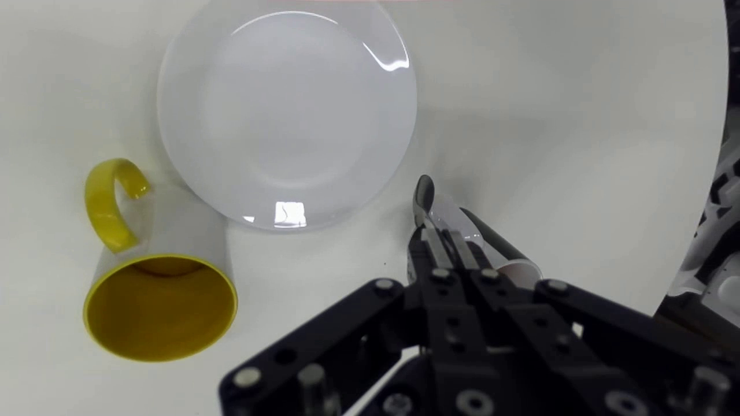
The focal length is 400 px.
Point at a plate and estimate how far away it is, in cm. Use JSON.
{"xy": [286, 88], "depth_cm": 29.3}
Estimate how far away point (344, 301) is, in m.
0.111
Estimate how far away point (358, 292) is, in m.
0.116
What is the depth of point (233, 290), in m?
0.246
